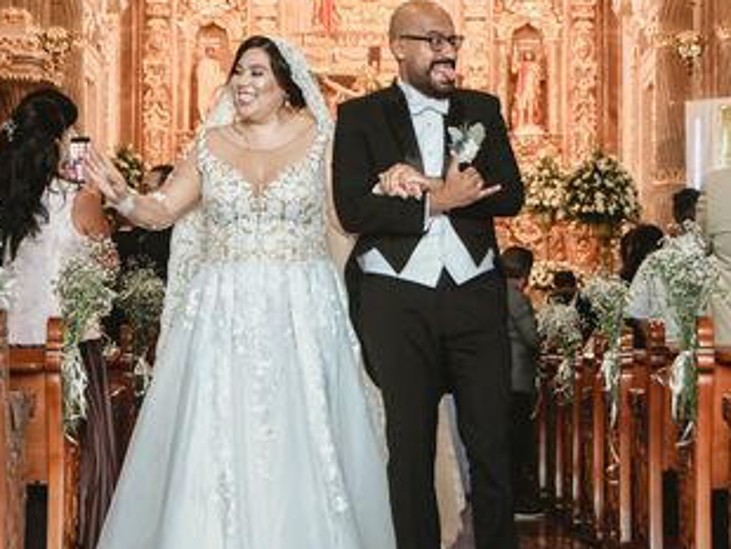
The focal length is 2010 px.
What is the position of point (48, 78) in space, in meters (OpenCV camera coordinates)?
(-3.12, -1.93, 19.75)

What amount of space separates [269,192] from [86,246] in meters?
0.86

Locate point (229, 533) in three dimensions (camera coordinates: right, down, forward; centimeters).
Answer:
(-50, 97, 753)

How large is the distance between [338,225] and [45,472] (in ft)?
4.99

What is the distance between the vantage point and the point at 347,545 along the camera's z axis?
25.1 ft

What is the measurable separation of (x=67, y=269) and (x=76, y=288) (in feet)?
0.28

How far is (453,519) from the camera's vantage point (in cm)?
841

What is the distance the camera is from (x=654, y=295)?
34.8 feet

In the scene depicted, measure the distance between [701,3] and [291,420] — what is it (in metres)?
13.3

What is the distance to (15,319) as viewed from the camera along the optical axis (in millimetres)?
8306

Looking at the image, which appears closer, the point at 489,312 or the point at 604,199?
the point at 489,312

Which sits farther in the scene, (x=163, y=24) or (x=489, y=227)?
(x=163, y=24)

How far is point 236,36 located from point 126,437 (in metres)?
23.2

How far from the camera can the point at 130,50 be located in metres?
32.0

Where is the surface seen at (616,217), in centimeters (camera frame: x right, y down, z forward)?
(263, -59, 2103)

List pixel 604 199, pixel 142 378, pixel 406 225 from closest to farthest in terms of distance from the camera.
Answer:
pixel 406 225 → pixel 142 378 → pixel 604 199

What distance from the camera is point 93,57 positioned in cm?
2694

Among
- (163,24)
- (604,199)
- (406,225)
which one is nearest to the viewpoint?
(406,225)

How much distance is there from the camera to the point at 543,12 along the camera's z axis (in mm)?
32526

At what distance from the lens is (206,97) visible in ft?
106

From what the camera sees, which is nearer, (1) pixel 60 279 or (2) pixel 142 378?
(1) pixel 60 279

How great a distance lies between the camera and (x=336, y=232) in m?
8.32

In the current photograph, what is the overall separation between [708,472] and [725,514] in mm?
918
